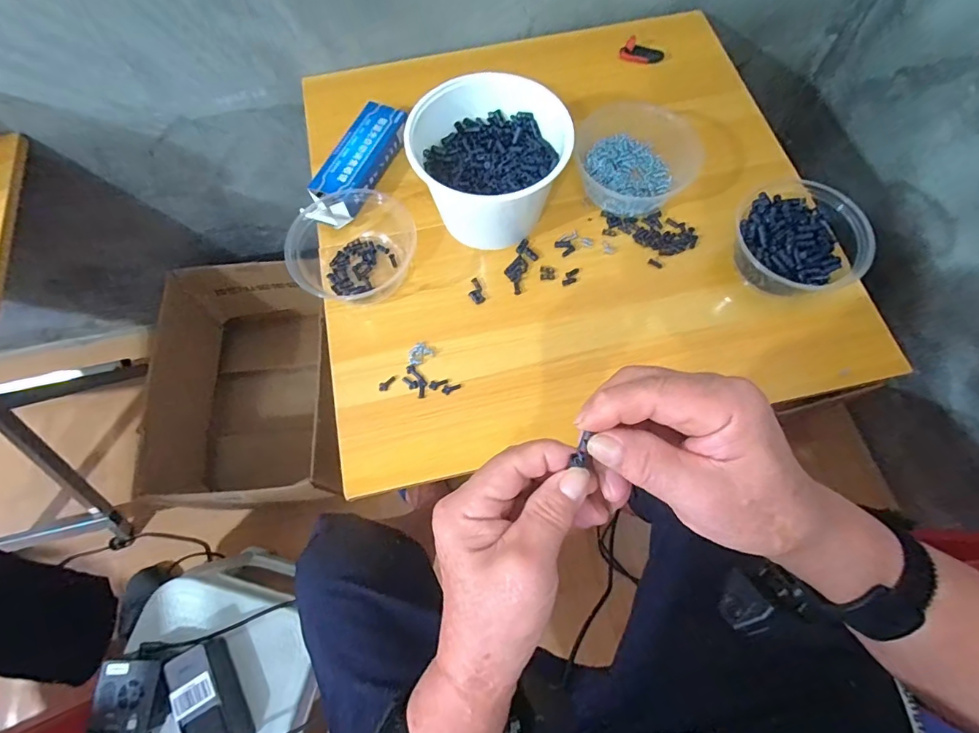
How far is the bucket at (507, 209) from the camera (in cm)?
52.3
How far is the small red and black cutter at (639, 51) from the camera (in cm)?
64.1
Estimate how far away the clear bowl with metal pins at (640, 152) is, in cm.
55.8
